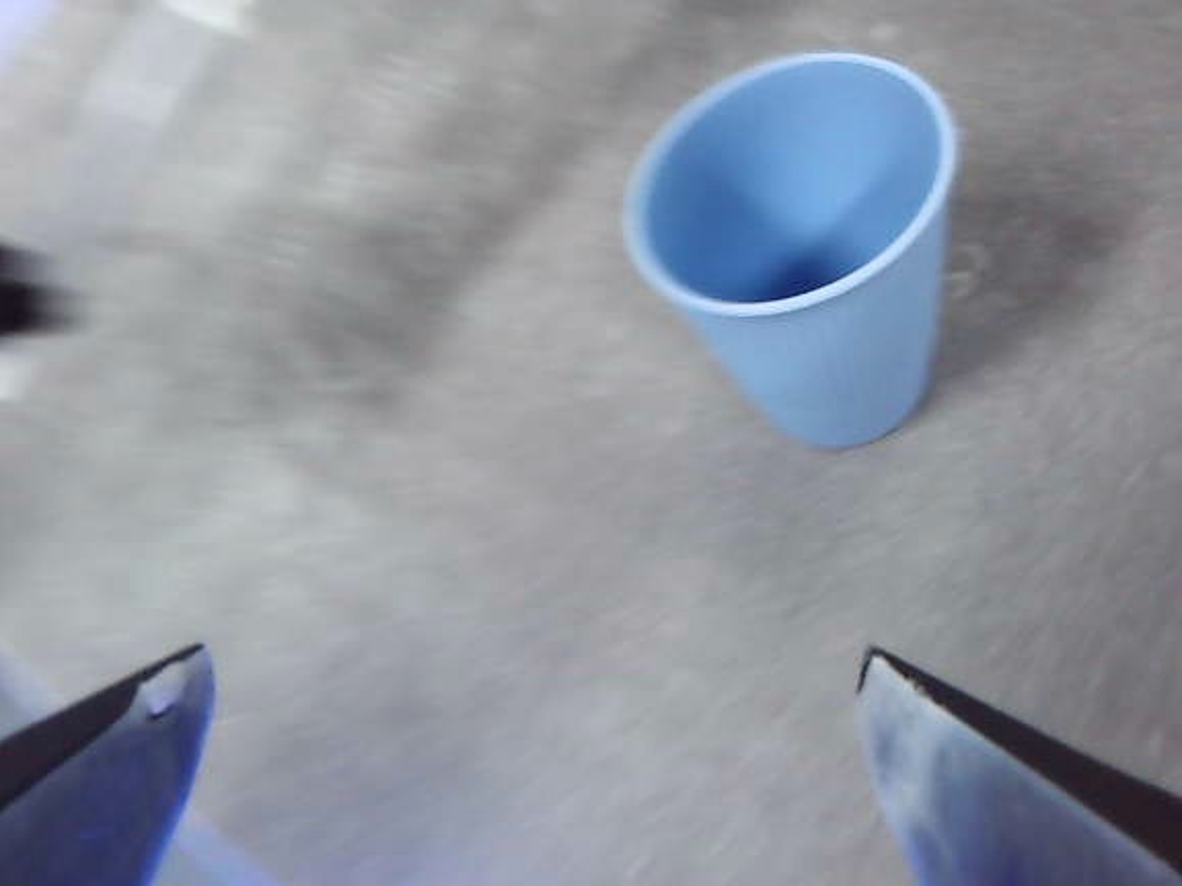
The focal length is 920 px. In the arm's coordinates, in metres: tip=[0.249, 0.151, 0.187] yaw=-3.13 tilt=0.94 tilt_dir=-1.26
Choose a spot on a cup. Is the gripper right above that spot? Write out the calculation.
Cup: pixel (802, 235)
Where the gripper would land: (757, 851)
Error right in the image ≈ 0.044 m
Error up in the image ≈ 0.173 m
Image right, in the arm's axes = (cos(yaw), sin(yaw)) = (cos(-3.13), sin(-3.13)) = (-1.000, -0.012)
Image up, in the arm's axes = (-sin(yaw), cos(yaw)) = (0.012, -1.000)
Move = error right × image right + error up × image up = 0.044 × (-1.000, -0.012) + 0.173 × (0.012, -1.000) = (-0.042, -0.174) m
Goal = tip + move = (0.249, 0.151) + (-0.042, -0.174) = (0.207, -0.023) m
Length of the move = √((-0.042)² + (-0.174)²) = 0.179 m
Lined up (within 0.02 m)? 0.179 ≥ 0.02, so no
